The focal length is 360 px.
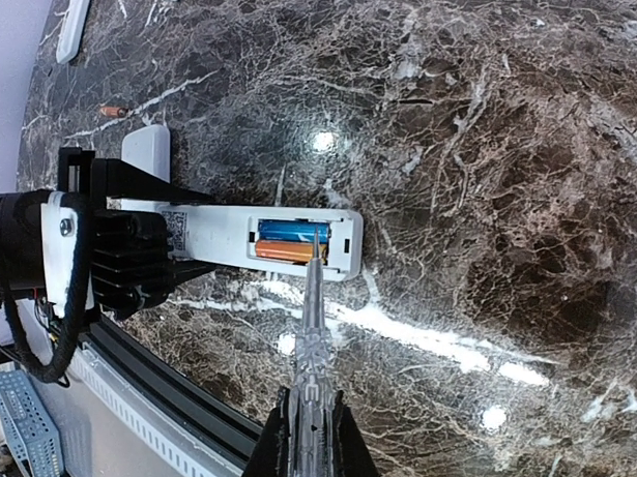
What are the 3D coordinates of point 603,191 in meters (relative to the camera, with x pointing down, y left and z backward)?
(-0.022, -0.133, -0.128)

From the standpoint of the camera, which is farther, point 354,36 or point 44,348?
point 44,348

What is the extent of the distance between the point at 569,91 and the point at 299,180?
154 millimetres

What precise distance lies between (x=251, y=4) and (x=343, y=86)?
0.11m

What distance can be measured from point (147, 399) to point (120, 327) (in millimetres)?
78

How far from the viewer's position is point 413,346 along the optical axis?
0.18 metres

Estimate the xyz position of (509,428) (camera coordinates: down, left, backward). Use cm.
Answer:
(10.1, -10.3, -15.2)

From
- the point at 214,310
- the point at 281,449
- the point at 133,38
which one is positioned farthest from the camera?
the point at 133,38

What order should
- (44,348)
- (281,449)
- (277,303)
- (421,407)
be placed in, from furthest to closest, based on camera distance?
(44,348)
(277,303)
(421,407)
(281,449)

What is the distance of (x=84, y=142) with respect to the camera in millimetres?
331

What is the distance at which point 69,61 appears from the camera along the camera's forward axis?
1.182 ft

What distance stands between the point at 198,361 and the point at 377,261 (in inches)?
6.58

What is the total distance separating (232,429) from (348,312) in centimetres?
14.6

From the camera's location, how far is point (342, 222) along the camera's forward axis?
6.78 inches

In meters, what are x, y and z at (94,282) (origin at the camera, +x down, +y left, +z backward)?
(0.016, 0.080, -0.109)

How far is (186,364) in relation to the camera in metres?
0.26

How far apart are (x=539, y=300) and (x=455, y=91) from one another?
0.11 meters

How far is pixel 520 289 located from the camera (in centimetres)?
15.0

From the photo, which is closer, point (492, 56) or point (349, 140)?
point (492, 56)

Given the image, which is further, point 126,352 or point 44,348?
point 44,348

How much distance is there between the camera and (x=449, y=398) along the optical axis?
0.553 feet

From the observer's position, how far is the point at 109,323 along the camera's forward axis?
32.1 cm

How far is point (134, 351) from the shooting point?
0.30 m
